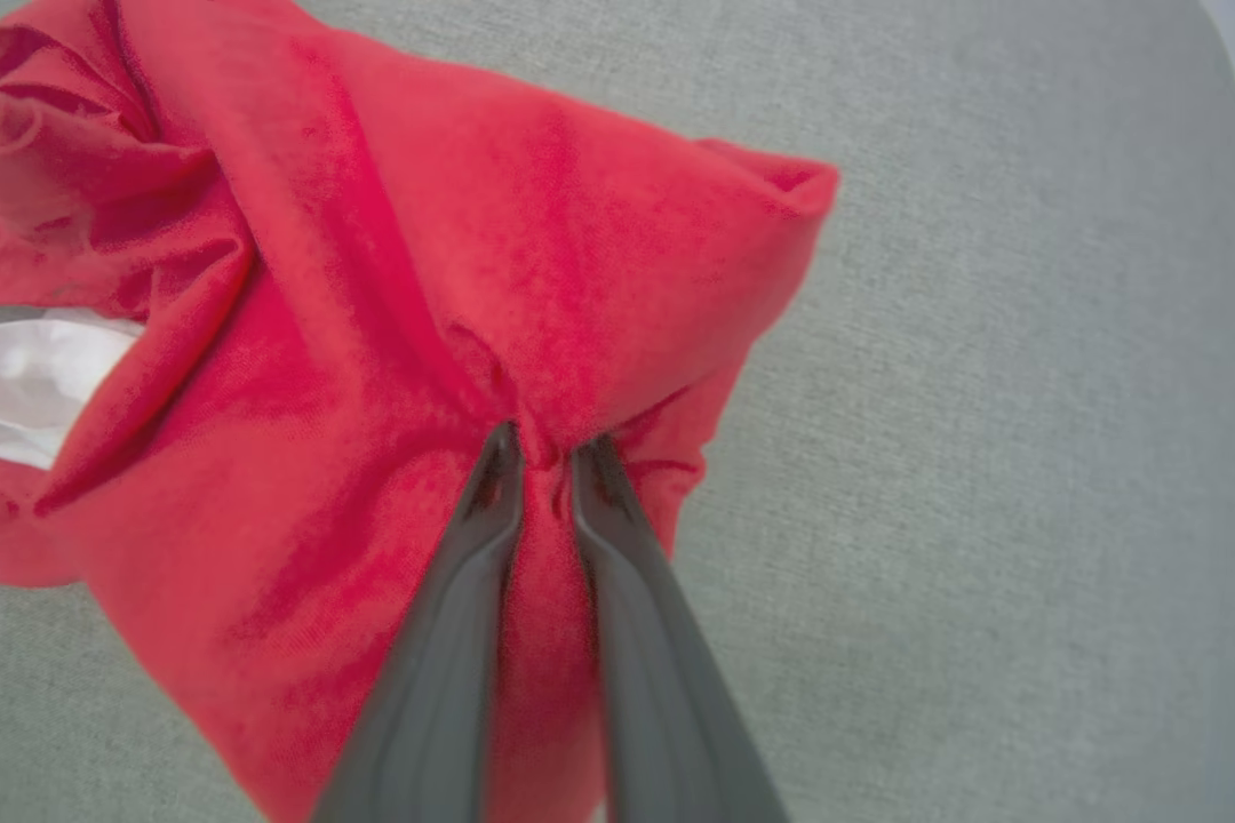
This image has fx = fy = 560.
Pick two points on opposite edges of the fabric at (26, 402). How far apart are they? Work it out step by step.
True size ≈ 3.8 cm
Edges: (18, 320), (33, 467)
Size in pixels = sqrt((33 - 18)^2 + (467 - 320)^2) = 148 px
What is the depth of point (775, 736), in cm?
15.9
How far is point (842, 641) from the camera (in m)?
0.163
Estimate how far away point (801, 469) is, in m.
0.169
